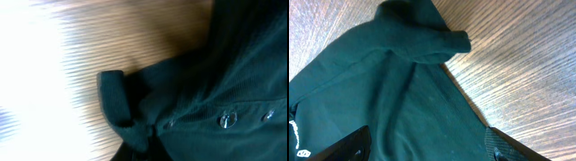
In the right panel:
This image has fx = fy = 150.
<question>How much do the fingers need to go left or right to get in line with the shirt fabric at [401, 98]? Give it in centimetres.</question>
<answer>3.7 to the left</answer>
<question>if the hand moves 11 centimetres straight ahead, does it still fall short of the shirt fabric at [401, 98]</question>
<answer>No</answer>
